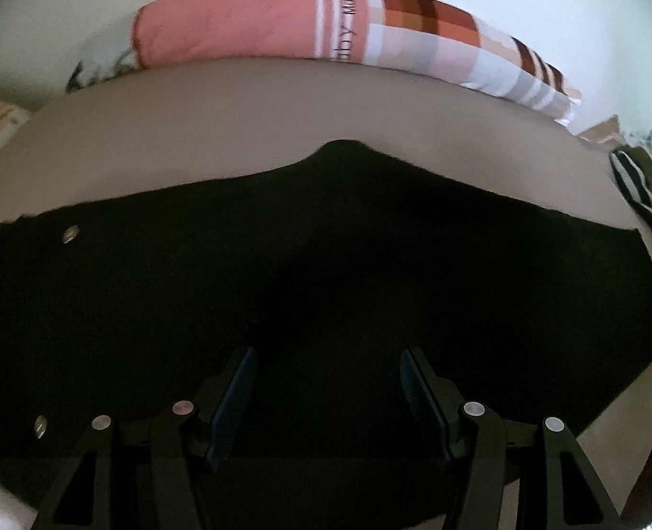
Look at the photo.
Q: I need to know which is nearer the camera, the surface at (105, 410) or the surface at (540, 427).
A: the surface at (540, 427)
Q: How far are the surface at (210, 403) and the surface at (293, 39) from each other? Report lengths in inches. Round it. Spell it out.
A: eighteen inches
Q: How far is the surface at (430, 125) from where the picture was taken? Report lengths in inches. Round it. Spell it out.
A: twelve inches
